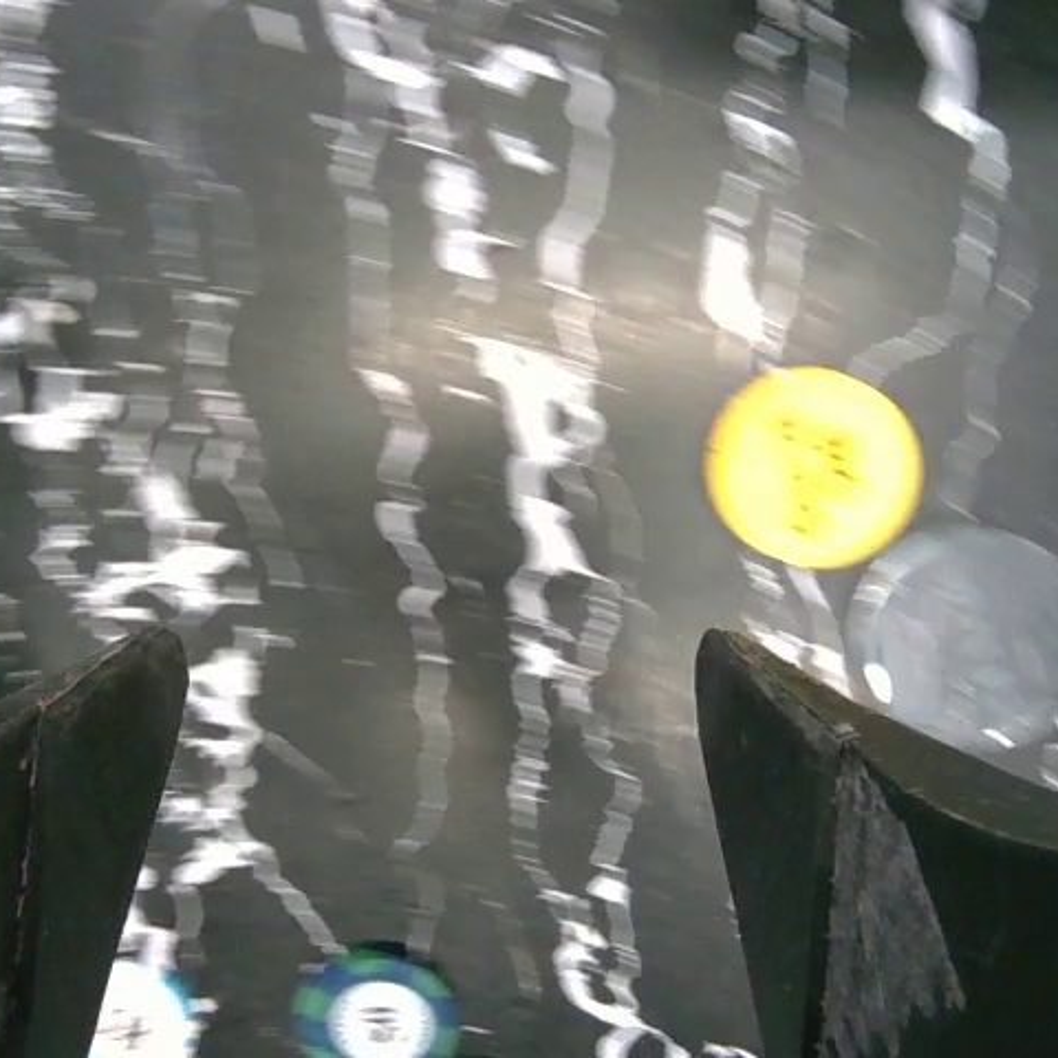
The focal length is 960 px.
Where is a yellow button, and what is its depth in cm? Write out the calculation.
Pixel: (810, 457)
Edge pixels: (716, 419), (911, 517)
Apparent size = √((911 − 716)² + (517 − 419)²) = 218 px
Real size ≈ 5.6 cm
Distance from the camera = focal length × real size / apparent size = 960 × 5.6 / 218 = 24.7 cm
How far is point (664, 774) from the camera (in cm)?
26.2
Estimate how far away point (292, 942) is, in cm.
27.1
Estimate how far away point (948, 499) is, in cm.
25.1
